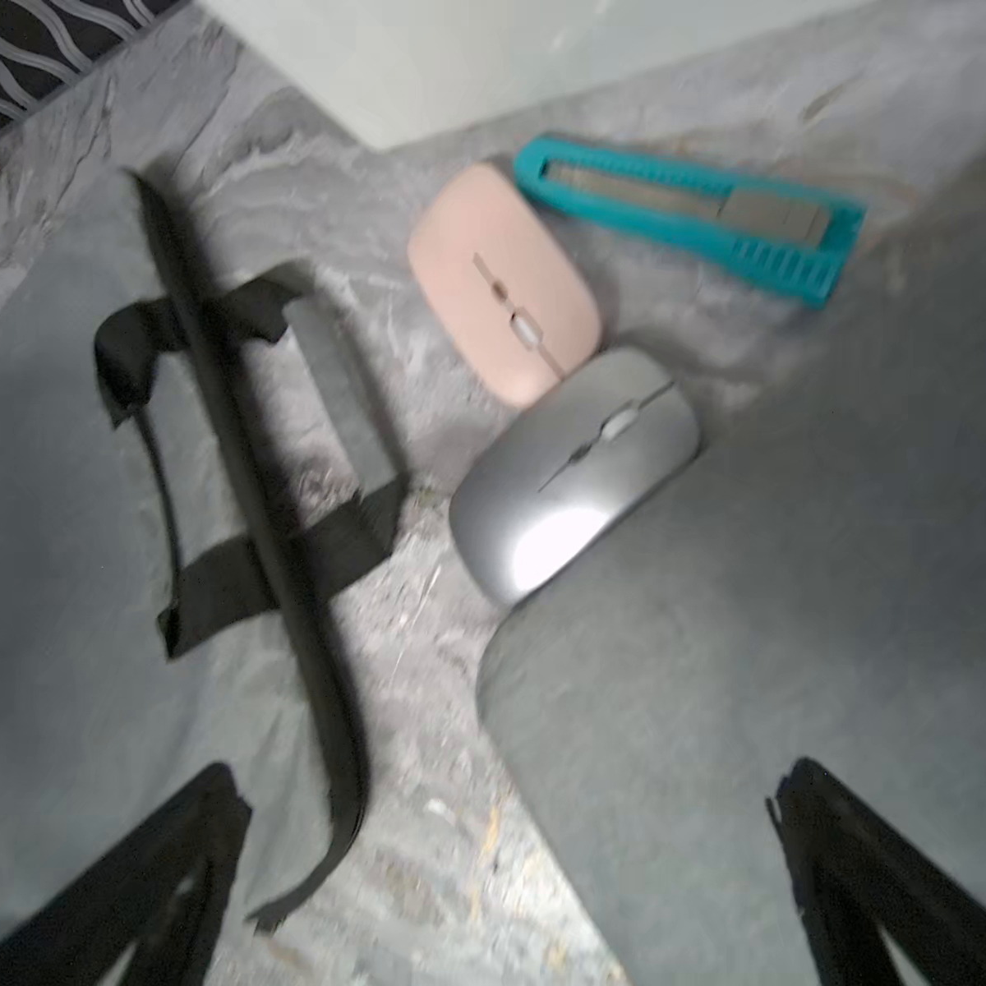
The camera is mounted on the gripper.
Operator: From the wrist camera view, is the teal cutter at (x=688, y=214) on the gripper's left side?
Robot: no
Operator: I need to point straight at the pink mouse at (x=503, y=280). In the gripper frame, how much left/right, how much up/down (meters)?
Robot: 0.010 to the left; 0.060 up
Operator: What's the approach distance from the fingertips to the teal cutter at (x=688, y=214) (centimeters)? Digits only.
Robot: 15.8
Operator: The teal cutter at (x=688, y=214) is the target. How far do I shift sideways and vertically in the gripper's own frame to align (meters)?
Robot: 0.058 to the right; 0.082 up
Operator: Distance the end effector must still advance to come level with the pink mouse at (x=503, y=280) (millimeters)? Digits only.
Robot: 163
